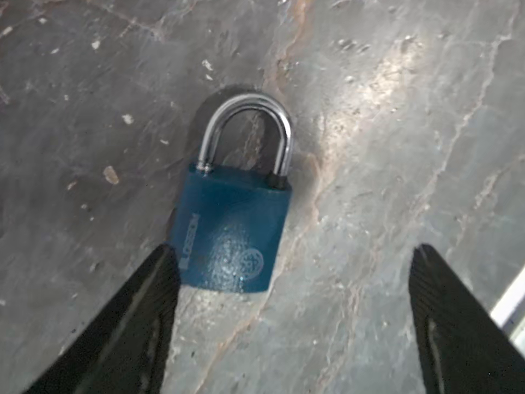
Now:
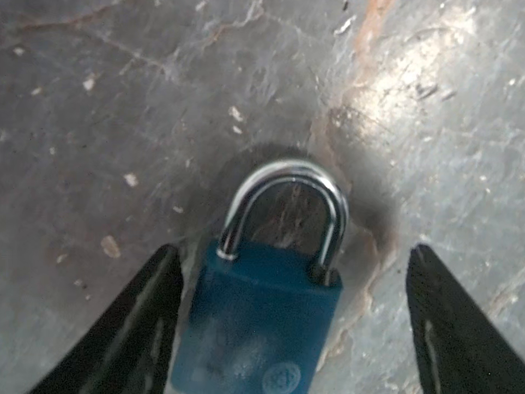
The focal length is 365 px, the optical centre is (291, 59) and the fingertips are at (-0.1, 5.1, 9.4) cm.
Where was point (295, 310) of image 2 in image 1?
[257, 207]
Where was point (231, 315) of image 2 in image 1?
[208, 211]
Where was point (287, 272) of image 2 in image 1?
[250, 179]
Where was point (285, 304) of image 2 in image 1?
[249, 202]
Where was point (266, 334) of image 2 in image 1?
[236, 226]
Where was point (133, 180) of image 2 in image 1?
[129, 119]
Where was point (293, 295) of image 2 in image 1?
[255, 194]
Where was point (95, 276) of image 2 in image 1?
[98, 200]
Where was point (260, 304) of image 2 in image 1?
[230, 202]
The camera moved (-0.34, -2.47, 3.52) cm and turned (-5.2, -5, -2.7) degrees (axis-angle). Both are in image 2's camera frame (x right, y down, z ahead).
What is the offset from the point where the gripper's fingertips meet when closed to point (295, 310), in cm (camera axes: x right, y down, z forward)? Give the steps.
In image 1: (257, 207)
Lens distortion: small
Without the rotation = (257, 207) rotated by (5.2, 5, 2.7) degrees = (284, 168)
Shift in y = 168 - 310 = -142 px
Pixels from centre = 168 - 59 = 109 px
Depth = (focal length * move down - pixels from centre * move ahead) / shift = (365 * (-2.47) - 109 * 3.52) / (-142) = (-901.55 - 383.68) / (-142) = -1285.23 / (-142) = 9.1 cm
Right of the camera: about 0.1 cm
Down from the camera: about 5.8 cm
Offset = (right, down, depth) - fingertips = (0.1, 5.8, 9.1) - (-0.1, 5.1, 9.4) = (0.2, 0.7, -0.3) cm
Is that point where the fingertips would close? yes
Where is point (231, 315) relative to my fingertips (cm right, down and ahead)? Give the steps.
In image 1: (208, 211)
Lens distortion: small
Without the rotation = (208, 211) rotated by (5.2, 5, 2.7) degrees = (237, 168)
Shift in y = 168 - 315 = -147 px
Pixels from centre = 168 - 59 = 109 px
Depth = (focal length * move down - pixels from centre * move ahead) / shift = (365 * (-2.47) - 109 * 3.52) / (-147) = (-901.55 - 383.68) / (-147) = -1285.23 / (-147) = 8.7 cm
Right of the camera: about -1.5 cm
Down from the camera: about 5.6 cm
Offset = (right, down, depth) - fingertips = (-1.5, 5.6, 8.7) - (-0.1, 5.1, 9.4) = (-1.4, 0.5, -0.7) cm
Is that point where the fingertips would close? yes
